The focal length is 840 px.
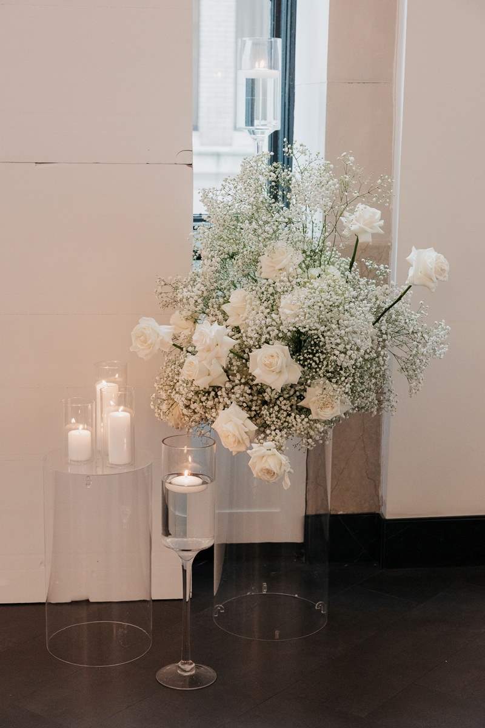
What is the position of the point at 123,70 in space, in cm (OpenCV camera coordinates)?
(-29, -71, 204)

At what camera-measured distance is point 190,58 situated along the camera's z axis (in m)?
2.05

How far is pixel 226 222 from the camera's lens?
1957 mm

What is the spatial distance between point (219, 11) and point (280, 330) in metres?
1.29

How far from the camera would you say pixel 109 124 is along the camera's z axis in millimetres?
2055

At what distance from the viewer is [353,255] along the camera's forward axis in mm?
1933

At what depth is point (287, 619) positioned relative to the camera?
203 cm

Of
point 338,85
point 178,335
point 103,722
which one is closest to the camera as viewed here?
point 103,722

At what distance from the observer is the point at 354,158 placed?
235 centimetres

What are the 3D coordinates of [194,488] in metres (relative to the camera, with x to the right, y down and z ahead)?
(-0.10, 0.25, 1.70)

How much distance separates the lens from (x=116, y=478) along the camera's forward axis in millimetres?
1911

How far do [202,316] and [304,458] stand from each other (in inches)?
16.5

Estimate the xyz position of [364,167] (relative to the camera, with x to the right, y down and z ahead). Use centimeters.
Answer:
(34, -55, 235)

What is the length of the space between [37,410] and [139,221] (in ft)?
1.78

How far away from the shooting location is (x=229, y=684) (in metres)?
1.81

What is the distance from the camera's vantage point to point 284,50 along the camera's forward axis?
257 centimetres

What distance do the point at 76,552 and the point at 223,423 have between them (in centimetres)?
51

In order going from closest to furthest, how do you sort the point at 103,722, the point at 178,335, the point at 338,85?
the point at 103,722 < the point at 178,335 < the point at 338,85

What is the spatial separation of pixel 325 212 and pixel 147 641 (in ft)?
3.59

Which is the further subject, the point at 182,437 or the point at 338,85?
the point at 338,85

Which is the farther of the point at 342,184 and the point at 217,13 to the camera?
the point at 217,13

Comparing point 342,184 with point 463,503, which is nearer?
point 342,184

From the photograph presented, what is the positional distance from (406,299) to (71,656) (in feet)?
3.77
